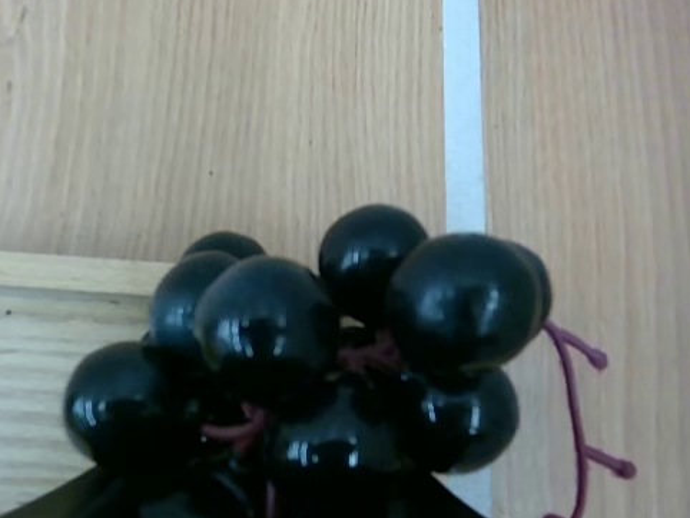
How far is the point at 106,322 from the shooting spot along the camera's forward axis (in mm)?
137

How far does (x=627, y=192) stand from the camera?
6.78 inches

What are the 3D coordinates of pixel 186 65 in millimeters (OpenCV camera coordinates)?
(-47, -57, 166)

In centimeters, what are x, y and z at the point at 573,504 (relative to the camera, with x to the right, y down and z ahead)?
(6.2, 6.7, 14.8)

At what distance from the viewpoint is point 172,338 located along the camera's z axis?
90mm

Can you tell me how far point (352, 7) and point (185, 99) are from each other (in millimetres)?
60

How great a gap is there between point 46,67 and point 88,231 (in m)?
0.051

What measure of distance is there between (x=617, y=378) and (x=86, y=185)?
0.160 m

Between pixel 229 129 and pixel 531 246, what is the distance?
0.310 feet

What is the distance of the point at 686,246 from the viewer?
17.0 centimetres

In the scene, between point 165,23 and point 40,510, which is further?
point 165,23

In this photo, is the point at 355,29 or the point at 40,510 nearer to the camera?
the point at 40,510

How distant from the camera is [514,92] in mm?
176

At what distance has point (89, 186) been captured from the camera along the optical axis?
15.4 cm

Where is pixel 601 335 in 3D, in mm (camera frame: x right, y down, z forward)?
(74, 22, 160)

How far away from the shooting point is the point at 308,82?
169 mm

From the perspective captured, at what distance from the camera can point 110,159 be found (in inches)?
6.17

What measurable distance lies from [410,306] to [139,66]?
0.127 m

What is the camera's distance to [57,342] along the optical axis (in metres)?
0.135

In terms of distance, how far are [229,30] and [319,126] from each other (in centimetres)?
4.1
